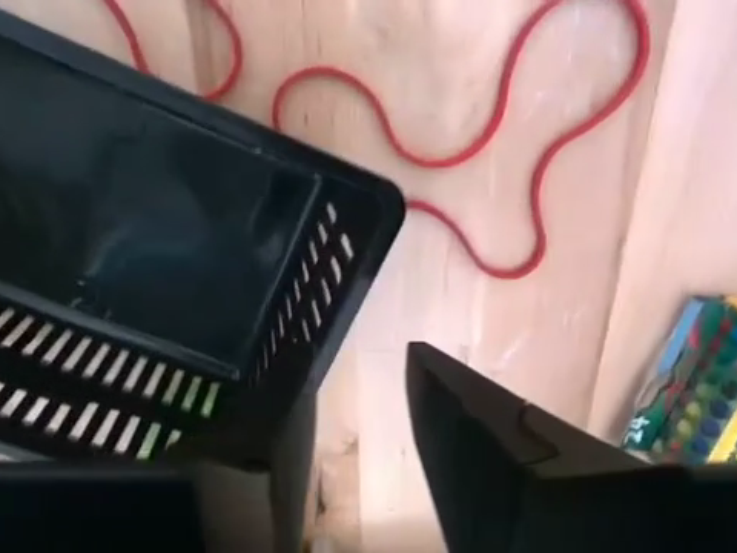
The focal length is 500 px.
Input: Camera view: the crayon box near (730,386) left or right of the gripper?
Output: I'm going with right.
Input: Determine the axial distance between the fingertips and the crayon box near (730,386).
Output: 4.6 centimetres.
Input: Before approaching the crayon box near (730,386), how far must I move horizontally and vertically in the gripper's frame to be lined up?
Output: It's 12.7 centimetres to the right and 3.4 centimetres down.
